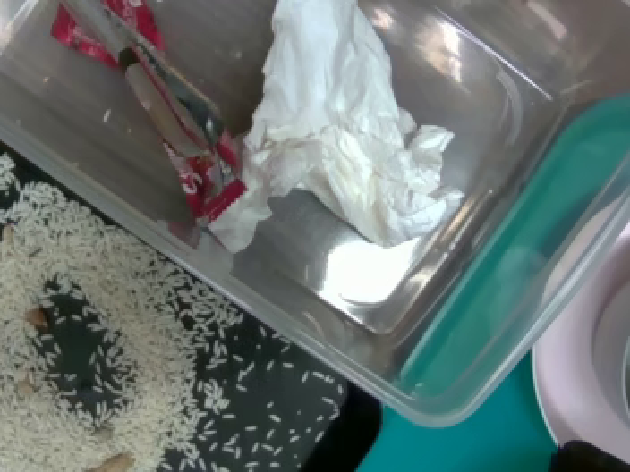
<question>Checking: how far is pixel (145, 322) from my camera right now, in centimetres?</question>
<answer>Roughly 30.6 centimetres from the viewpoint.</answer>
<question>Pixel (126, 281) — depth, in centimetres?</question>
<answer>Its depth is about 30.4 centimetres.</answer>
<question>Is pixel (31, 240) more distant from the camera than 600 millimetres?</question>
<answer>nope</answer>
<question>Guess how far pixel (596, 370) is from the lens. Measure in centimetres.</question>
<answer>Maybe 31.7 centimetres.</answer>
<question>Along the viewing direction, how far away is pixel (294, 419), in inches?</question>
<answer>Looks like 12.4 inches.</answer>
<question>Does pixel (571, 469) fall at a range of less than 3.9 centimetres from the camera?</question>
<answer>nope</answer>
